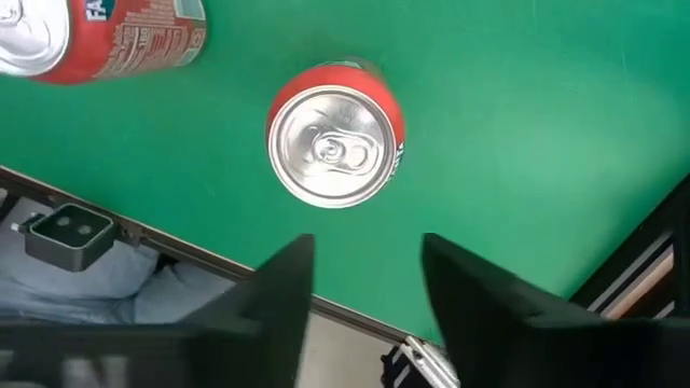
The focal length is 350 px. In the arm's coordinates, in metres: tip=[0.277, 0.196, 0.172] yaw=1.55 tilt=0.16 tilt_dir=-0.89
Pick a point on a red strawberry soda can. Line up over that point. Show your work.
Red strawberry soda can: at (336, 122)
Spot straight below the gripper: (381, 181)
Offset right in the picture ≈ -0.020 m
Offset up in the picture ≈ 0.026 m
Picture right, in the arm's axes = (cos(yaw), sin(yaw)) = (cos(1.55), sin(1.55)) = (0.021, 1.000)
Picture up, in the arm's axes = (-sin(yaw), cos(yaw)) = (-1.000, 0.021)
Move = offset right × picture right + offset up × picture up = -0.020 × (0.021, 1.000) + 0.026 × (-1.000, 0.021) = (-0.026, -0.019) m
Goal = tip + move = (0.277, 0.196) + (-0.026, -0.019) = (0.251, 0.177) m
Length of the move = √((-0.026)² + (-0.019)²) = 0.032 m
Lined up to begin with (within 0.02 m)? 0.032 ≥ 0.02, so no
